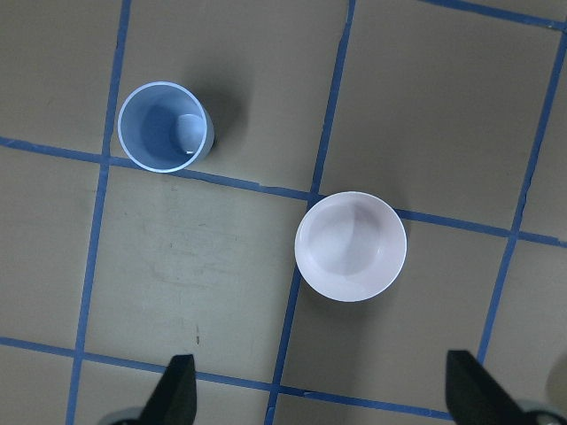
Query: Tell me how far into the scene the spot at (213,363) sits, measured from the camera. [inches] Use a full sentence.
Result: The range from the camera to the spot at (213,363) is 20.0 inches.
Query: is the spot at (193,346) further away than 39 inches from cam
Reply YES or NO.
Result: NO
Query: Let me know the depth of the spot at (185,133). [inches] Use a full sentence.
Result: The z-distance from the camera to the spot at (185,133) is 18.5 inches.
Query: quick q: the spot at (67,120) farther from cam than the spot at (453,384)? Reply YES or NO.
Result: YES
Query: please estimate depth for the spot at (213,185)
[inches] Use a full sentence.
Result: The spot at (213,185) has a depth from the camera of 18.8 inches.
Query: What's the distance between the spot at (67,120) and the spot at (213,185)? [inches] Use a full sentence.
Result: The estimated distance from the spot at (213,185) to the spot at (67,120) is 7.0 inches.
Query: Report the depth value at the spot at (117,382). [inches] Use a full sentence.
Result: By my estimate, the spot at (117,382) is 20.1 inches from the camera.
Query: how far is it the spot at (117,382) to the spot at (185,133)
[inches] Use a full sentence.
Result: distance from the spot at (117,382) to the spot at (185,133) is roughly 12.5 inches
